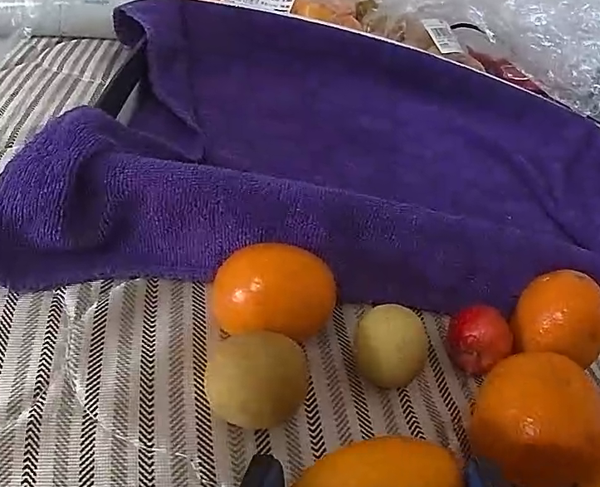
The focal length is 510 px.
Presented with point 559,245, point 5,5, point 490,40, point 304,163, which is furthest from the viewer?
point 490,40

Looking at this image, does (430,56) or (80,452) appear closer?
(80,452)

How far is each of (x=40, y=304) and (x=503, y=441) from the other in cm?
14.6

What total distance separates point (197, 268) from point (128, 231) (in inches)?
1.03

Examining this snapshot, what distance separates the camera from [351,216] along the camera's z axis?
161mm

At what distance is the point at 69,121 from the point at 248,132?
10.5 cm

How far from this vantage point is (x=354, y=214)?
16.2 centimetres

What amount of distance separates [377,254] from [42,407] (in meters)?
0.113

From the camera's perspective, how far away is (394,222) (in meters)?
0.164

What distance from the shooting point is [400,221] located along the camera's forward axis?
164mm

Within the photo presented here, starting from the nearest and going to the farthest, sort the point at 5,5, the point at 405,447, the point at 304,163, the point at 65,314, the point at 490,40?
the point at 405,447
the point at 65,314
the point at 304,163
the point at 5,5
the point at 490,40

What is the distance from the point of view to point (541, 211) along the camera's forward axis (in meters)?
0.266

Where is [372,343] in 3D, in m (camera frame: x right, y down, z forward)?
(0.021, 0.030, 0.147)

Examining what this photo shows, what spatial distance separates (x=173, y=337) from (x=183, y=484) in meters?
0.048

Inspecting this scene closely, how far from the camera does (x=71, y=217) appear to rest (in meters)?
0.147

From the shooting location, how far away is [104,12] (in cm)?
30.1

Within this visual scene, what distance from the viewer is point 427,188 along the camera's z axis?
0.248 meters

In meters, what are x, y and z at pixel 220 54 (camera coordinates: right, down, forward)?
(-0.051, -0.116, 0.295)

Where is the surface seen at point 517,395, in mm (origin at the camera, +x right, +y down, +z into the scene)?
(60, 41, 126)

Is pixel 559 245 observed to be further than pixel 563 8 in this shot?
No

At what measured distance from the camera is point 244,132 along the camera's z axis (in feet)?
0.796

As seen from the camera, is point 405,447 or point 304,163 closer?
point 405,447
